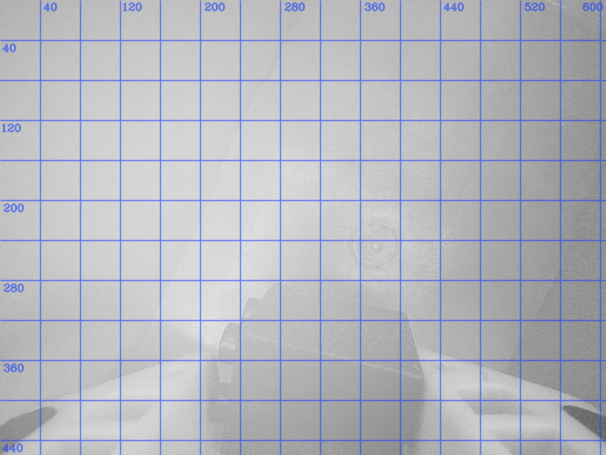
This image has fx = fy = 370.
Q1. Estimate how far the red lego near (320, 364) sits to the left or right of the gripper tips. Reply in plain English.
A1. Measured sideways from the fingers, the position of the red lego near (320, 364) is 0.2cm to the right.

